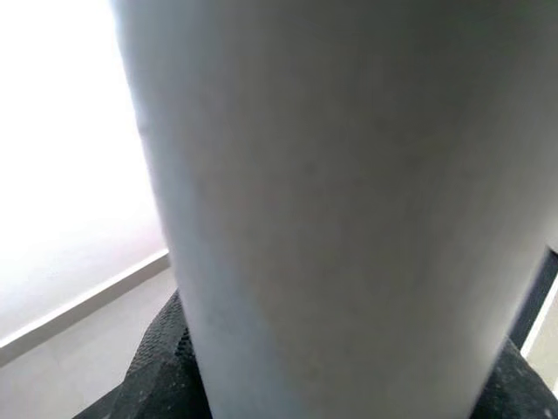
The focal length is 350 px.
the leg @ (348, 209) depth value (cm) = 3.9
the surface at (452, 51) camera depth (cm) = 3.5
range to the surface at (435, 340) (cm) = 4.8
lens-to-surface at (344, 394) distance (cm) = 5.4
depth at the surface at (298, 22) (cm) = 3.5
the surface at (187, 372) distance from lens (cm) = 6.0
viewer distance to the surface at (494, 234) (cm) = 4.2
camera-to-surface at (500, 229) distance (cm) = 4.2
